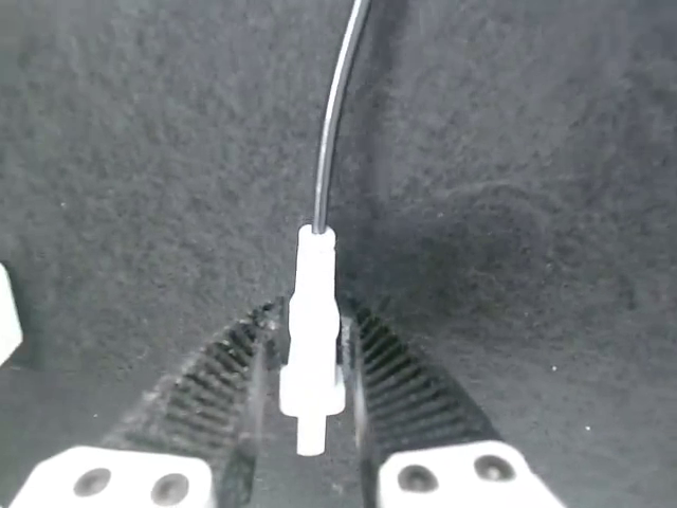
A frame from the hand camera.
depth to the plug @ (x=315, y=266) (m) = 0.107
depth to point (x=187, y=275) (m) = 0.124
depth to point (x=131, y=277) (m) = 0.126
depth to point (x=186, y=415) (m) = 0.088
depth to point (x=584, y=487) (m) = 0.161
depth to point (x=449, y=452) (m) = 0.078
